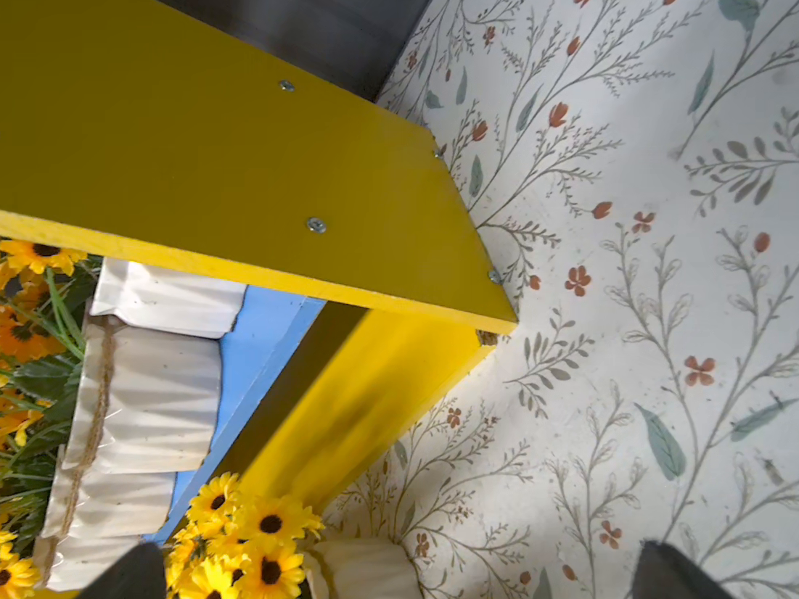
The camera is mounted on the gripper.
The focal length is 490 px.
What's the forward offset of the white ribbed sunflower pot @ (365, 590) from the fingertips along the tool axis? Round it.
Close to 15 centimeters.
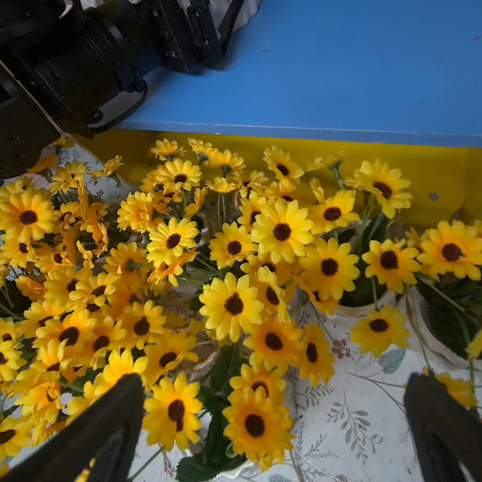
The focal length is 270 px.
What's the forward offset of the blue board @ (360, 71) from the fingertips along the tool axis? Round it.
Close to 21 centimeters.
